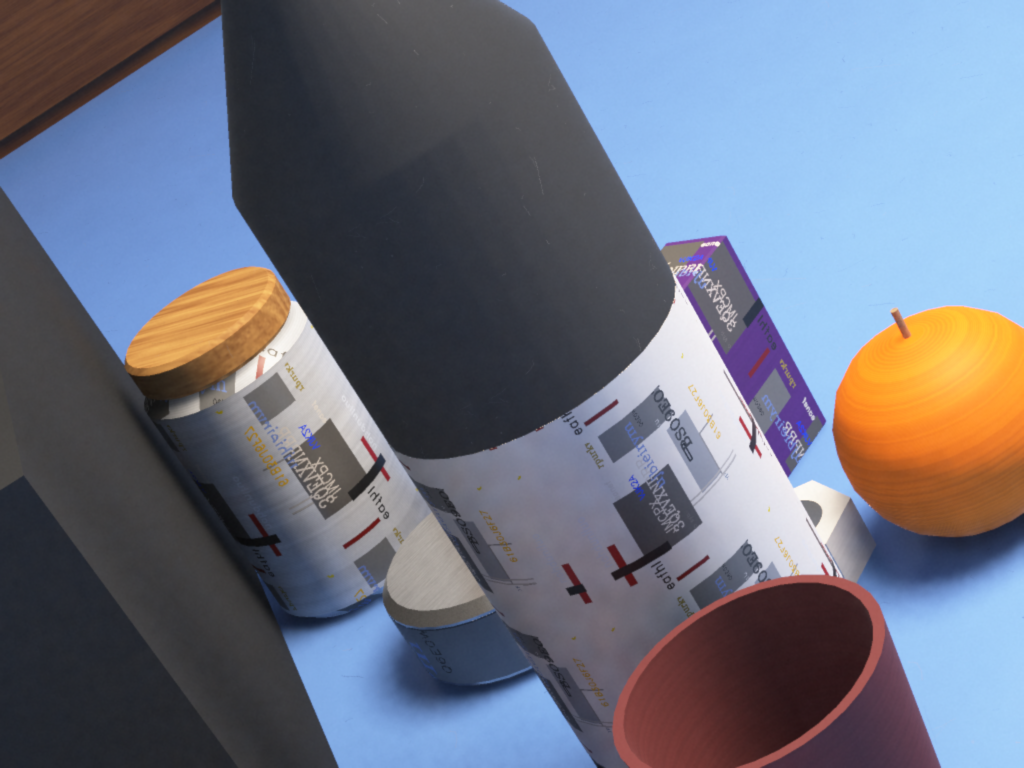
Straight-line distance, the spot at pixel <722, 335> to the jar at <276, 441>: 17 centimeters.
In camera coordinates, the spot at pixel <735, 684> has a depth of 60 centimeters.
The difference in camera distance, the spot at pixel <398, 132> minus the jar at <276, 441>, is -30 centimeters.
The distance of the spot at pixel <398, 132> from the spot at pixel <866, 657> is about 18 centimeters.
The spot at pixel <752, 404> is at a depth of 80 centimeters.
